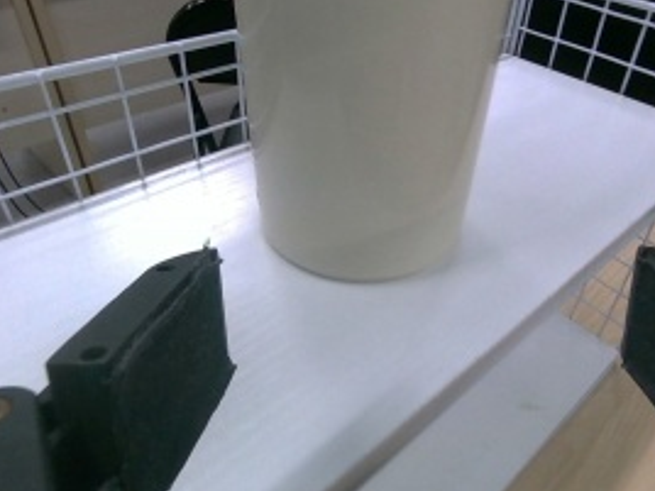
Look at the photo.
Q: Give me the depth of the spot at (519, 172). I need it in centimetres.
A: 24.0 cm
Q: How far back from the spot at (653, 387) is the spot at (553, 396) along the optical axis (centimetres)?
A: 27.4 cm
Q: Camera-to-spot at (394, 462) range (centimetres)?
A: 32.8 cm
Q: what is distance of the spot at (507, 81) to the camera
I need it in centimetres.
A: 31.9 cm
Q: Going by depth from the camera, is the spot at (365, 392) the nearer one relative to the spot at (494, 309)? Yes or no?
A: yes
Q: What is the true 3D distance from the spot at (653, 387) to the spot at (394, 462) (centimetres)?
A: 26.9 cm
Q: Find the real distance, not the image one, between the spot at (553, 396) and the spot at (494, 309). I need it in centimetres.
A: 22.8 cm
